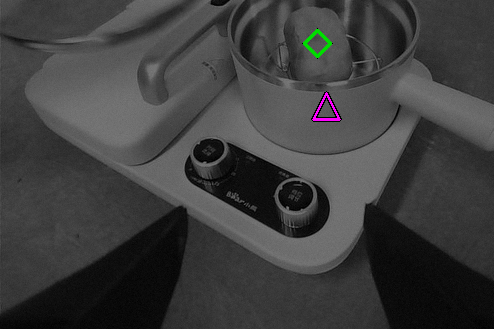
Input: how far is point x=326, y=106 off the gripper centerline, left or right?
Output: Approximately 3.9 cm right.
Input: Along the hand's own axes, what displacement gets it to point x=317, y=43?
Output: Shift 3.4 cm right, 2.5 cm up and 20.6 cm forward.
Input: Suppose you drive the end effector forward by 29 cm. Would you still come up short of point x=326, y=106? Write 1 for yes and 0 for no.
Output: 0
